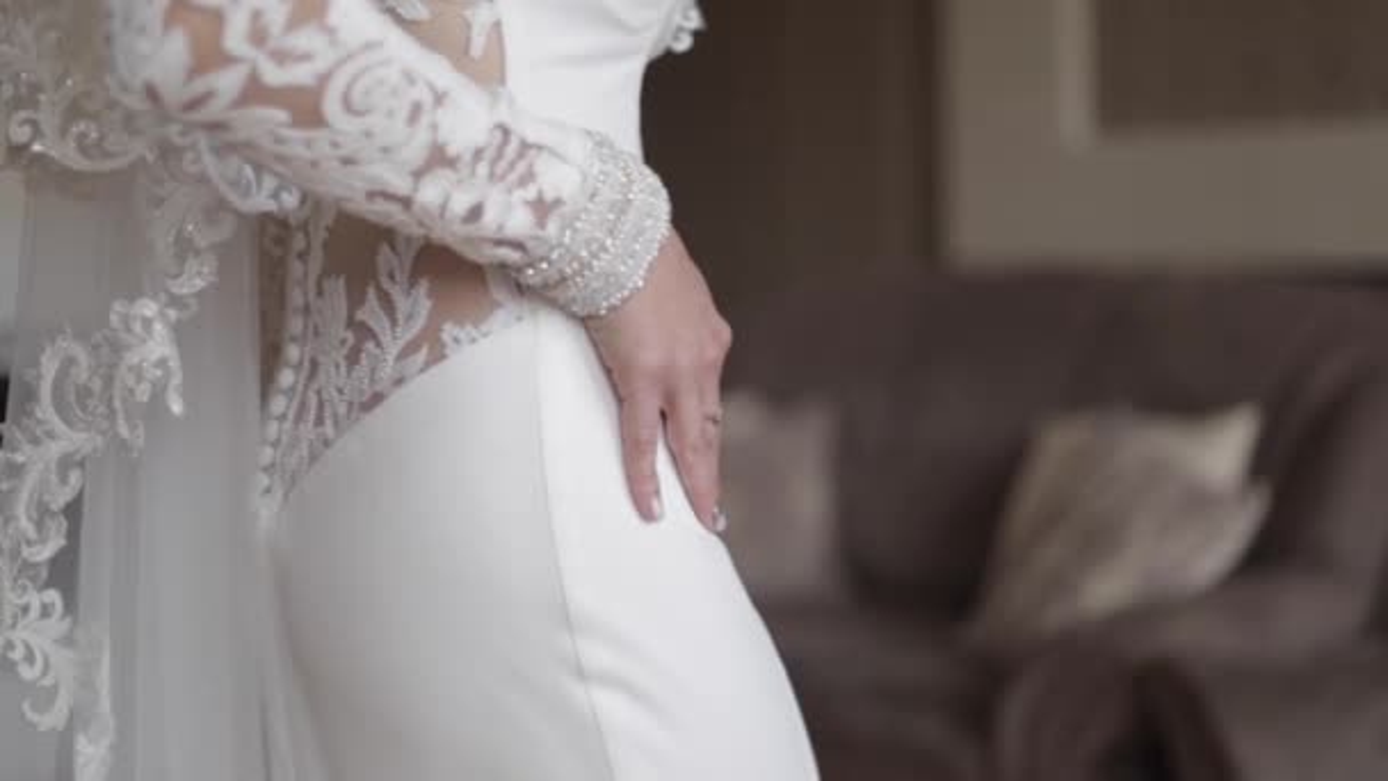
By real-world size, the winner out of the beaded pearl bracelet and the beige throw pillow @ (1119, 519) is the beige throw pillow.
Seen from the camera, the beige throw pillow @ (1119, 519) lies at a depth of 4.41 m.
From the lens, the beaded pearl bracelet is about 1.92 m away.
